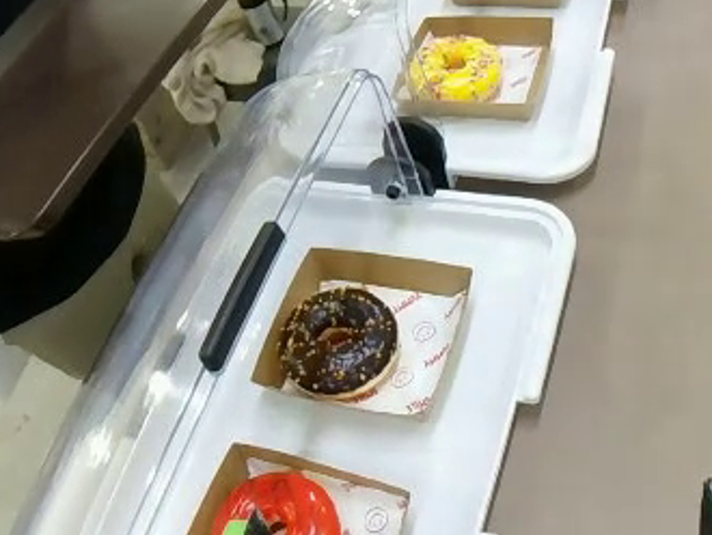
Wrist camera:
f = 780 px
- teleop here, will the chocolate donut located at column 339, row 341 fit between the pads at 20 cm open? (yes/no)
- Yes.
